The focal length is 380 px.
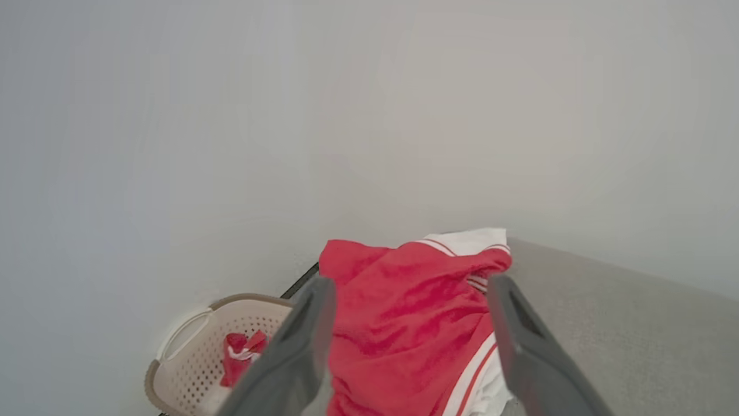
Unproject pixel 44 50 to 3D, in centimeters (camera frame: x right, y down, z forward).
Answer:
(-32.1, -15.7, 41.0)

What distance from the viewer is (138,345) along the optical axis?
582mm

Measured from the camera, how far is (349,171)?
727mm

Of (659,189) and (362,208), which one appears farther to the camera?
(362,208)

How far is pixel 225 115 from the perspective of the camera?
23.82 inches

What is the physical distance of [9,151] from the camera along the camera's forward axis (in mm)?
407

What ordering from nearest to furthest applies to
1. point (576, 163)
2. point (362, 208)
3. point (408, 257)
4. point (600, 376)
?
1. point (600, 376)
2. point (408, 257)
3. point (576, 163)
4. point (362, 208)

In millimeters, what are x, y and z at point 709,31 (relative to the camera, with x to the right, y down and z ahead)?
(376, -199, 378)

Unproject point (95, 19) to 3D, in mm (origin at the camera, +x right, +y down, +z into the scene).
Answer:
(-290, -200, 439)

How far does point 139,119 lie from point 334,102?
284mm

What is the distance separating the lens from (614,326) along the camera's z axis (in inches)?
14.04

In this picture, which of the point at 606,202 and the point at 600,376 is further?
the point at 606,202

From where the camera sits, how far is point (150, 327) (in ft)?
1.952

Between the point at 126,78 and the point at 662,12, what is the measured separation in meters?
0.620

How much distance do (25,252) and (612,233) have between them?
0.752 metres

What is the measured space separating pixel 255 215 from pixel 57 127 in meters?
0.323

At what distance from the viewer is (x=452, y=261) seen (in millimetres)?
389

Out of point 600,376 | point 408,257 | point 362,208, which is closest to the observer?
point 600,376

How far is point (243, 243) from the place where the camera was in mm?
715

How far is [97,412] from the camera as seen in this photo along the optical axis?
0.551m

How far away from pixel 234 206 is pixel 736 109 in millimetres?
724

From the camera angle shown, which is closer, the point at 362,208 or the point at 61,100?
the point at 61,100

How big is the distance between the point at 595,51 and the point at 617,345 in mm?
347
